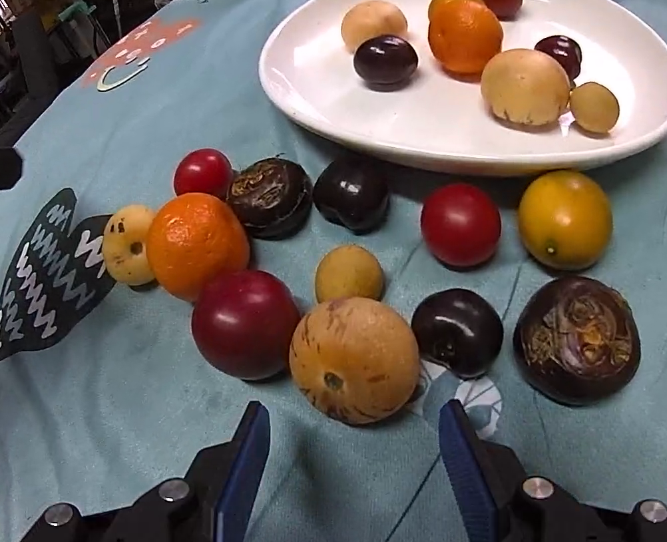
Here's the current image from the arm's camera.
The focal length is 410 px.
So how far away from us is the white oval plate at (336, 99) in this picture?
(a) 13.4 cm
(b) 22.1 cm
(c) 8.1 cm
b
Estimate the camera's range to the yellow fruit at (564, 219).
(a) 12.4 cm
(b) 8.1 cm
a
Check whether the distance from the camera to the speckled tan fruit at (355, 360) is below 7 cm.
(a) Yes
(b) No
b
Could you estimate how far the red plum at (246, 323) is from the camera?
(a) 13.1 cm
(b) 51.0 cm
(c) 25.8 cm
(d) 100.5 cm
a
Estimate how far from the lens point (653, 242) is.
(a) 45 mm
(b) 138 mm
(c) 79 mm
b
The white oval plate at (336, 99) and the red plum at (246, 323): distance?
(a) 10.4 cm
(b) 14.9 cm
b
